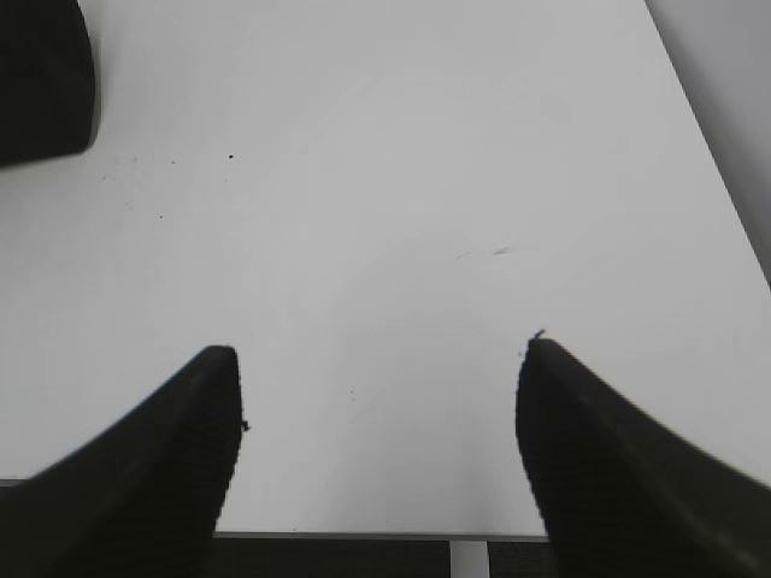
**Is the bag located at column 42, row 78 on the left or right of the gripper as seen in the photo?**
left

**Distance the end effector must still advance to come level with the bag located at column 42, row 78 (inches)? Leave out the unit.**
13.2

